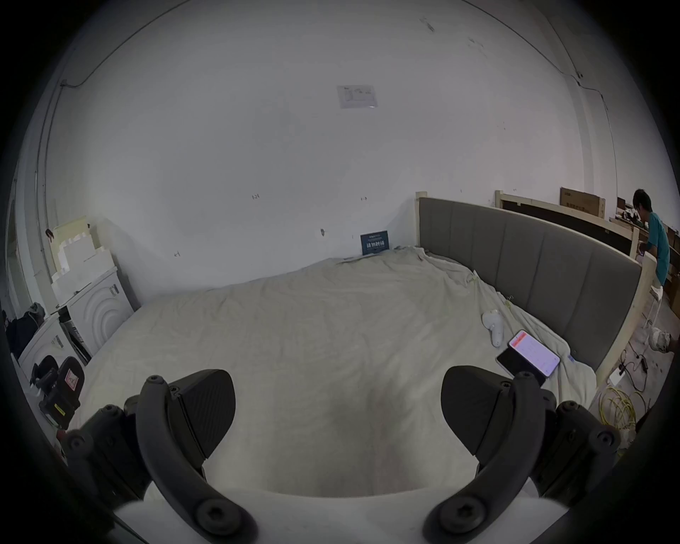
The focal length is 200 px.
### Please report the distance between the lens and point <298, 366>.
49.9 centimetres

### Depth check: which is nearer the camera, point <465, 344> or point <254, 220>?
point <465, 344>

### distance from camera to point <398, 378>?
42.2 centimetres

### Estimate the real-world distance between point <398, 378> and point <254, 220>.
106.2 centimetres

### Estimate depth: point <295, 428>.
33.9 centimetres

### Which sits in front relative to the camera, point <464, 334> or point <306, 395>?
point <306, 395>

### Measure how far point <298, 366> and point <295, 428> are from each other.
17.9 centimetres

